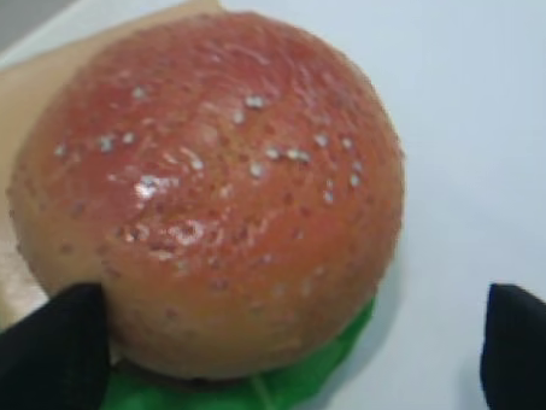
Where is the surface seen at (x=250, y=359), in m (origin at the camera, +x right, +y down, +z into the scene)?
(-0.005, 0.033, 0.126)

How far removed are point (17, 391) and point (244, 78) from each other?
74mm

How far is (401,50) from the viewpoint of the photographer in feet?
0.761

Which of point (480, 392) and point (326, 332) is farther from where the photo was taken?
point (480, 392)

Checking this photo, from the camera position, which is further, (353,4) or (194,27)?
(353,4)

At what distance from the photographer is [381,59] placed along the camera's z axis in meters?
0.231

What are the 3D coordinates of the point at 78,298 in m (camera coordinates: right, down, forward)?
(-0.036, 0.017, 0.110)

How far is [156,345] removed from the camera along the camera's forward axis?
12.4 cm

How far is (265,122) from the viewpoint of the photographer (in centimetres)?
12.3

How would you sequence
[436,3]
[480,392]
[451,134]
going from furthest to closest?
[436,3], [451,134], [480,392]

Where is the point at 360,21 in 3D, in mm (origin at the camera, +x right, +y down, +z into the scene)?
(36, -75, 238)

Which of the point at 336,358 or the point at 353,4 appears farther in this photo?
the point at 353,4

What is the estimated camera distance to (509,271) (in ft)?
0.652

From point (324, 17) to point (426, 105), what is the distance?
0.056 metres

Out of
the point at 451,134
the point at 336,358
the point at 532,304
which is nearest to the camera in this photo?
the point at 532,304

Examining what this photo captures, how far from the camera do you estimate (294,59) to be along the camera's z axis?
13.3cm

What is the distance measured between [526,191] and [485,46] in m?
0.063

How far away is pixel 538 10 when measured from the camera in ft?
0.782

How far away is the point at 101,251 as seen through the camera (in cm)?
11.8

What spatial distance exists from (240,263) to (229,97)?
0.117 feet

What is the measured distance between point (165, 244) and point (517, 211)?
0.141 metres

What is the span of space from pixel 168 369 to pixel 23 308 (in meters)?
0.038

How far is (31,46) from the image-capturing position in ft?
0.753
